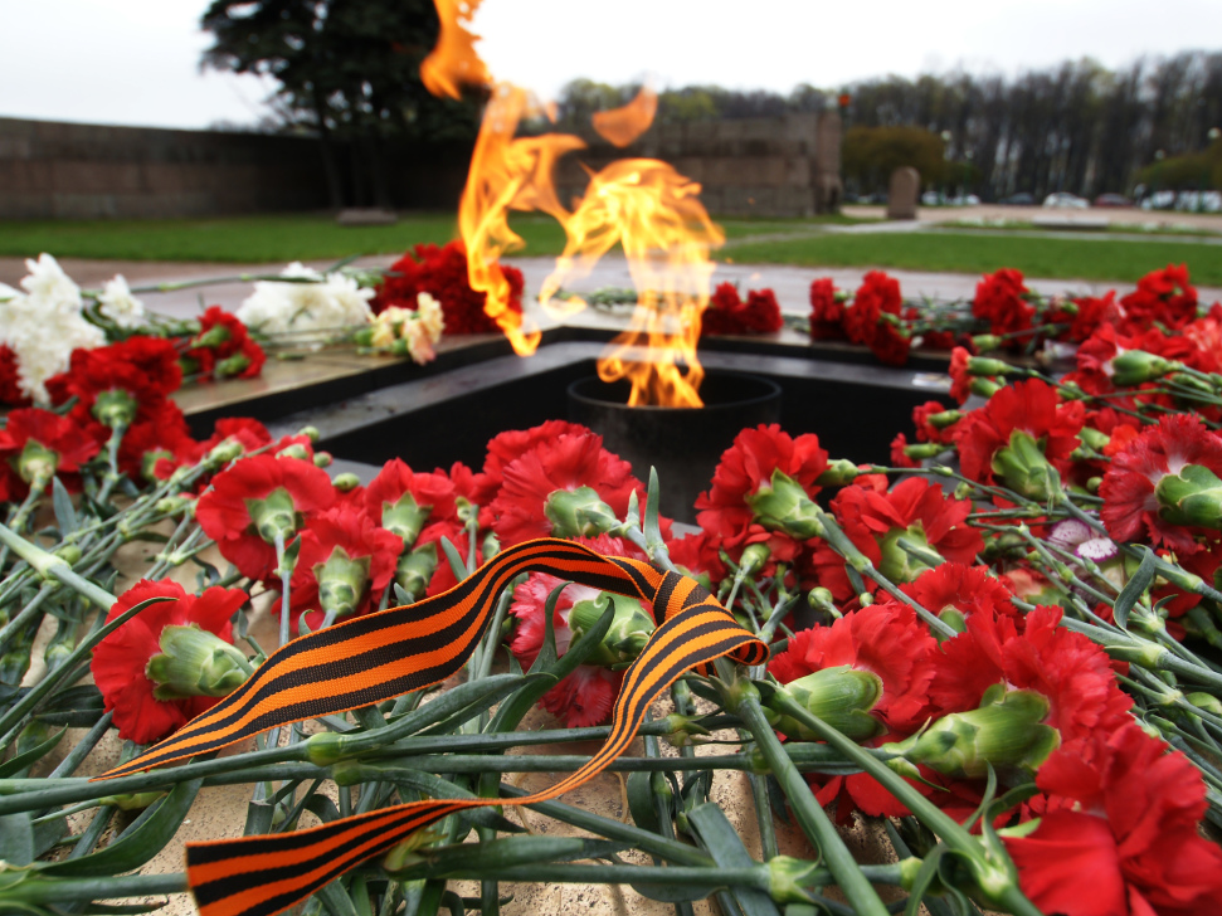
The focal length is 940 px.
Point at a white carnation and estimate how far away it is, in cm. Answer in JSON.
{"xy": [40, 325], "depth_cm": 69.4}
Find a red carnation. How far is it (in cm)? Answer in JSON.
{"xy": [1134, 867], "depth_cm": 23.7}
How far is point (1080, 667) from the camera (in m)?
0.267
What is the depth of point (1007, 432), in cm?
40.8
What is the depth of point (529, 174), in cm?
88.4
